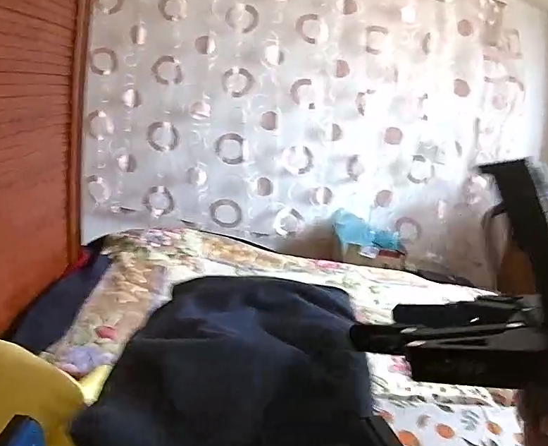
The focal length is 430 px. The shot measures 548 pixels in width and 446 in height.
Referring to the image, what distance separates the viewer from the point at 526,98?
6.604ft

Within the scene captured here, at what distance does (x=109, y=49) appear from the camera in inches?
70.18

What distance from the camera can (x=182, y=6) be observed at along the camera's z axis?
177.4cm

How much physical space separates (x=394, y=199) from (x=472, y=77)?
77.7 centimetres

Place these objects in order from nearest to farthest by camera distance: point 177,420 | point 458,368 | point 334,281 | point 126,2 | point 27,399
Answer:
point 177,420 → point 458,368 → point 27,399 → point 334,281 → point 126,2

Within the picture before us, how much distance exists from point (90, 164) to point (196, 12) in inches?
34.23

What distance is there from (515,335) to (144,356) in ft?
0.60

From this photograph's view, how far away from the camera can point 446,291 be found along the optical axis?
1.40 meters

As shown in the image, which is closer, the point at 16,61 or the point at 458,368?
the point at 458,368

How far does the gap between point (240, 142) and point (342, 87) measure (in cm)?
54.4

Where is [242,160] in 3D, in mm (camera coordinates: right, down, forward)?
(-137, -287, 1985)

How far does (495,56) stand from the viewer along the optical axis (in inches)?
76.34

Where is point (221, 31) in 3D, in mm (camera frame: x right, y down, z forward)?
(-199, -872, 1823)

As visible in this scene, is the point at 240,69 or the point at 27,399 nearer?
the point at 27,399

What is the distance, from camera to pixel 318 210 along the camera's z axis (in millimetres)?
2085

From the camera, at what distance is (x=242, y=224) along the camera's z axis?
205.7 centimetres

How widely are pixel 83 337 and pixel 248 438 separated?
0.63 meters

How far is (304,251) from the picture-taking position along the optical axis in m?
2.12

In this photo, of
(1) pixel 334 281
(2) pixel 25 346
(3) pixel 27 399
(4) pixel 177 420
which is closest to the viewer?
(4) pixel 177 420

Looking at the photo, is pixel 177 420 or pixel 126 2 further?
pixel 126 2

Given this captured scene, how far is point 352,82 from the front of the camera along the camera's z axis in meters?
1.95

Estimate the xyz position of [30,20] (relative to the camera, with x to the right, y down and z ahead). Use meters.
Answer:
(-0.424, -0.406, 0.663)

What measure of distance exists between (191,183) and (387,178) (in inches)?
36.98
